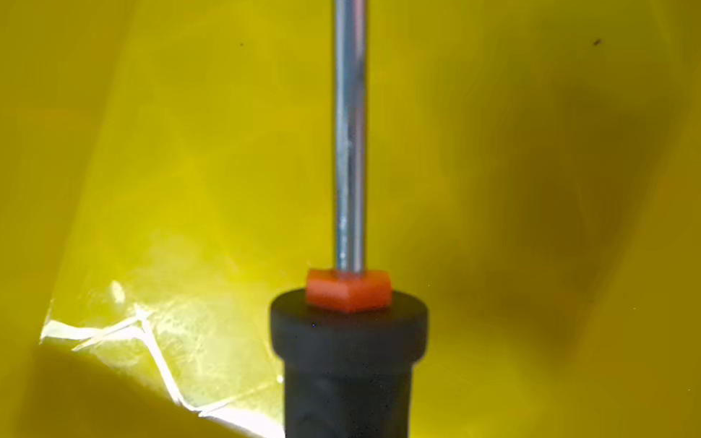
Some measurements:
Depth to the spot at pixel (x=533, y=100), please. 14.2 cm, roughly.
Depth to the spot at pixel (x=402, y=152), please. 14.6 cm, roughly.
Depth to the spot at pixel (x=256, y=321), please. 15.2 cm, roughly.
Depth to the spot at pixel (x=615, y=49), please. 13.9 cm, roughly.
